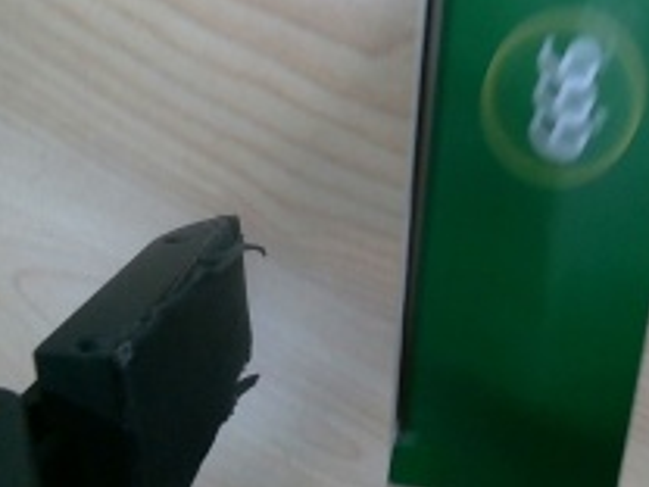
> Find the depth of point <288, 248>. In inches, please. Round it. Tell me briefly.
The camera sees point <288, 248> at a depth of 9 in.
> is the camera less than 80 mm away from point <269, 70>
no
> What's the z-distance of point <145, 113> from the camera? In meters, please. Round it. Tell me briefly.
In camera coordinates, point <145, 113> has a depth of 0.21 m.
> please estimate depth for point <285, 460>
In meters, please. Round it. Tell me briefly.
Measured from the camera, point <285, 460> is 0.24 m away.
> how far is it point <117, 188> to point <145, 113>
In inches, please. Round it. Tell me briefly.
From point <117, 188> to point <145, 113> it is 1 in.
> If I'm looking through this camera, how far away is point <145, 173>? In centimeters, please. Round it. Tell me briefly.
The camera sees point <145, 173> at a depth of 22 cm.
